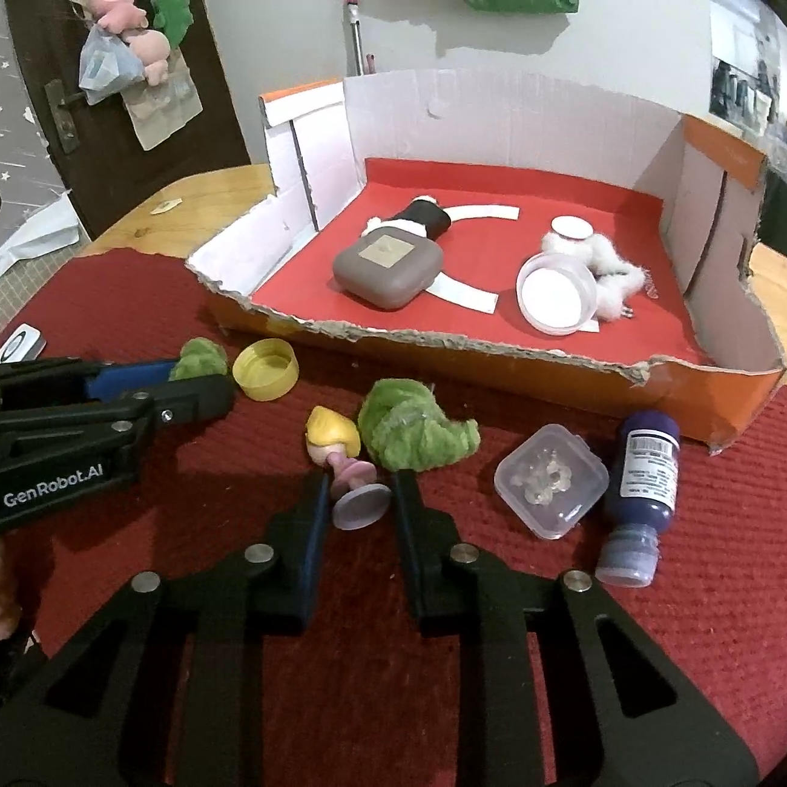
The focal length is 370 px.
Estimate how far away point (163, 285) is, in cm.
26.6
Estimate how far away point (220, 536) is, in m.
0.131
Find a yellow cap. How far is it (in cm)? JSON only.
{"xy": [264, 370], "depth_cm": 17.7}
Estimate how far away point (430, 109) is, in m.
0.232
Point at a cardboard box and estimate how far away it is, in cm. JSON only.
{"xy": [638, 160], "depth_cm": 17.6}
